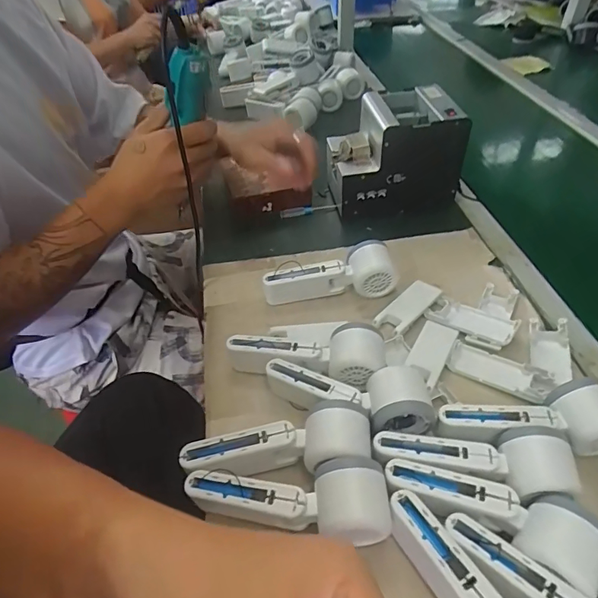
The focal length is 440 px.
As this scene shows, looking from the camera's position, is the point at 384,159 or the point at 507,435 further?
the point at 384,159

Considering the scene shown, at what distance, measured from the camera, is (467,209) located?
702 millimetres

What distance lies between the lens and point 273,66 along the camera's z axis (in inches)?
41.22

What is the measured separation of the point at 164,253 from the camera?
89.4 centimetres

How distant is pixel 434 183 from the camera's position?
677 mm

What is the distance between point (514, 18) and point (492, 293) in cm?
128.6

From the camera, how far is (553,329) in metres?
0.513

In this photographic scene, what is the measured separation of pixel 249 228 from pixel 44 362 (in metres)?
0.380

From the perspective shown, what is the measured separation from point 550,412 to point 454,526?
142 millimetres

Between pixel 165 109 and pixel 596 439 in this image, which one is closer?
pixel 596 439

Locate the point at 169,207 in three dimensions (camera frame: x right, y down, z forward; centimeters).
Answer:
(-16.7, -11.8, 57.3)

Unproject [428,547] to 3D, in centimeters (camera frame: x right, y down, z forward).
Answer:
(9.6, 18.4, 33.0)

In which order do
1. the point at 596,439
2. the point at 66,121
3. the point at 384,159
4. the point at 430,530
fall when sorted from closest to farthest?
the point at 430,530
the point at 596,439
the point at 384,159
the point at 66,121

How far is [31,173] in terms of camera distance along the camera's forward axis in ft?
1.664

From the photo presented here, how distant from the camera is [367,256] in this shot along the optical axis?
1.824 feet

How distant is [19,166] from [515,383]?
588 millimetres

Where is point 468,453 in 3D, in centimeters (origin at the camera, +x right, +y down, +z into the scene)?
(14.5, 13.2, 38.0)

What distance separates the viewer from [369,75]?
1.101 metres

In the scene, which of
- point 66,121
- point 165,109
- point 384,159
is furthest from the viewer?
point 66,121

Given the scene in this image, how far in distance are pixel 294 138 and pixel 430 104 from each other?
23.4cm

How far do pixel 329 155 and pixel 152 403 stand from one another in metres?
0.458

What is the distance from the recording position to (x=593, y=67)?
1.224m
